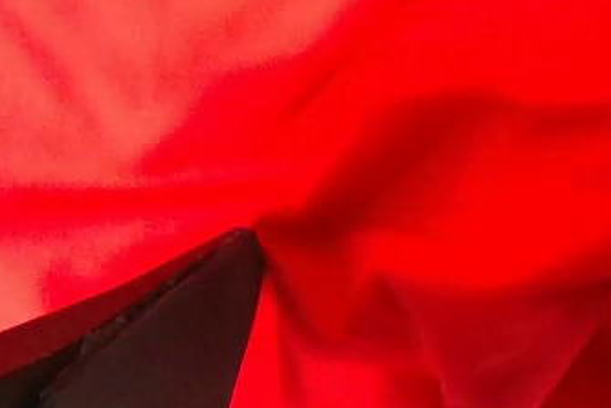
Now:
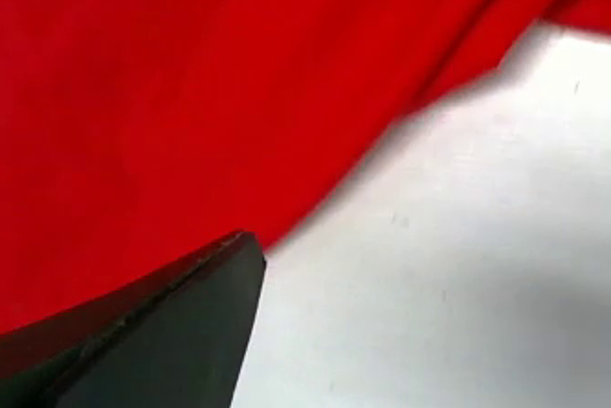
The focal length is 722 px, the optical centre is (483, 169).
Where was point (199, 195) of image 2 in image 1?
out of view
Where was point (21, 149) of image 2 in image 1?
out of view
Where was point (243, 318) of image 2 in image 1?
on the gripper
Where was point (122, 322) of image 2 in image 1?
on the gripper
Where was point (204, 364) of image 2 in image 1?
on the gripper
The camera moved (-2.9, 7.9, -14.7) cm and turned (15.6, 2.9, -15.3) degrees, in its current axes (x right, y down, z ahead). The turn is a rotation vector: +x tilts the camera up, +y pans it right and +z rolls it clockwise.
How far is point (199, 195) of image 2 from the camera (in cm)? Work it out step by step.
Same point in image 1: out of view, so can't triangulate
Depth ≈ 31.2 cm
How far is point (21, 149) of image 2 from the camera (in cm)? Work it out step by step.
Same point in image 1: out of view, so can't triangulate
Depth ≈ 32.3 cm
